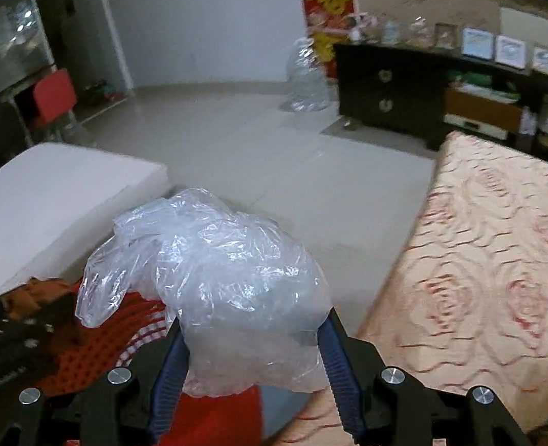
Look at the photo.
Prompt: Distance of the spot at pixel (190, 30) from the lens? A rough figure will do.
Response: 7 ft.

Prompt: Quick one: depth of the spot at pixel (217, 159)? A rough figure will do.
Response: Approximately 5 ft.

Prompt: Camera-to-spot at pixel (228, 75) range? A rough figure will do.
Response: The depth is 8 ft.

Prompt: From the camera's point of view, is the spot at pixel (245, 101) more than 10 ft away? Write 1 for yes and 0 for no.
Response: 0

Prompt: Is the spot at pixel (227, 61) or the spot at pixel (228, 312) the nearer one?
Response: Closer: the spot at pixel (228, 312)

Prompt: i need the depth for the spot at pixel (308, 34)
A rough figure will do.
Response: Somewhere near 6 ft.

